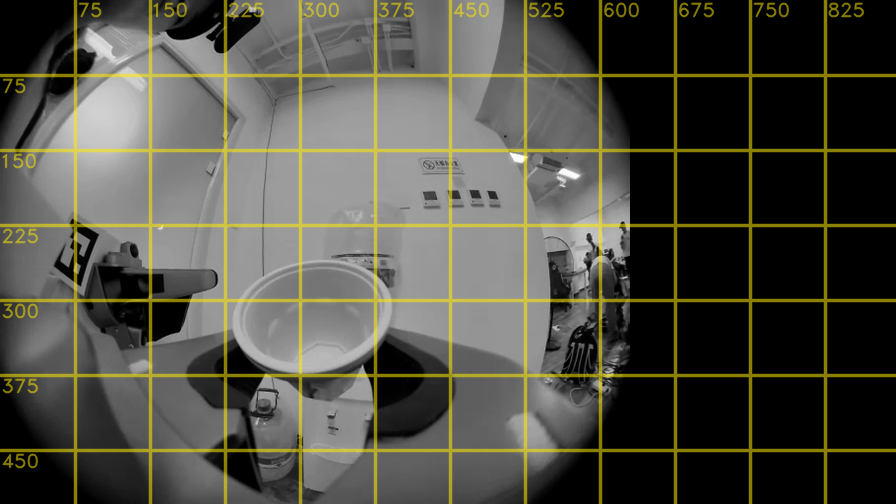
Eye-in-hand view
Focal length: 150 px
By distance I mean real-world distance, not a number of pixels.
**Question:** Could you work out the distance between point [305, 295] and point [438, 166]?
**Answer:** 100.9 cm

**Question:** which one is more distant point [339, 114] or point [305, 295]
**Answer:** point [339, 114]

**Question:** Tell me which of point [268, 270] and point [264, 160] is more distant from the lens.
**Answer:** point [264, 160]

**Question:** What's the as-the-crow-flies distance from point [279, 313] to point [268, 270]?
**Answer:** 79.0 cm

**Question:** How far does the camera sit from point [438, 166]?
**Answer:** 62.4 cm

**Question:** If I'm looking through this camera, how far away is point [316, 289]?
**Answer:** 9.0 cm

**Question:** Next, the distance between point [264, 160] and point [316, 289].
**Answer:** 128.5 cm

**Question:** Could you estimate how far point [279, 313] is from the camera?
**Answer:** 8.2 cm

